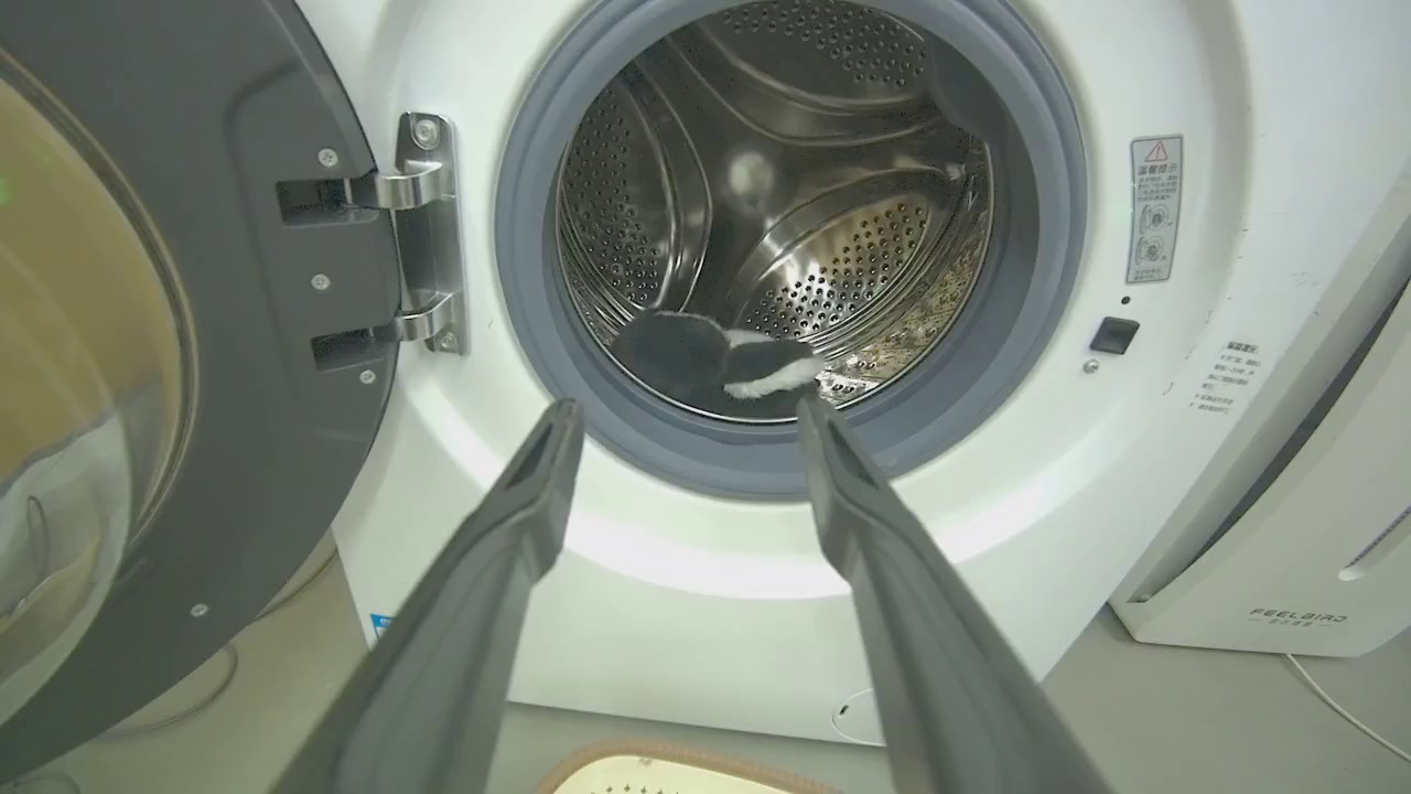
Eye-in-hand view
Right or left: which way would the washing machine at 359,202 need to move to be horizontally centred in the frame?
right
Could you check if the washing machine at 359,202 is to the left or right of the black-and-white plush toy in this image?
left
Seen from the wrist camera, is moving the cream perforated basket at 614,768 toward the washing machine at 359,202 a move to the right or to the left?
left
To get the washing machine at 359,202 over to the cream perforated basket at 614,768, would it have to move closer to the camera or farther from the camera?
farther
